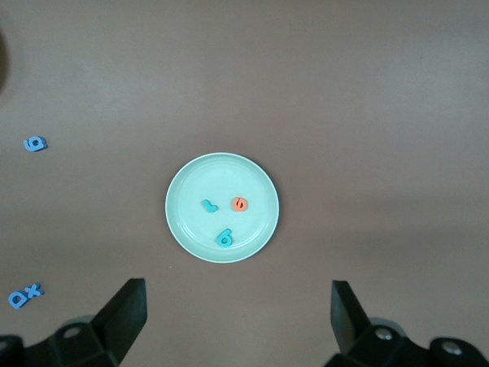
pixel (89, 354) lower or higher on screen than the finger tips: lower
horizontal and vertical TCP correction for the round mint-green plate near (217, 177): left 0.065 m, up 0.005 m
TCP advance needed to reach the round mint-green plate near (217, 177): 0.402 m
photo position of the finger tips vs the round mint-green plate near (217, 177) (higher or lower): lower
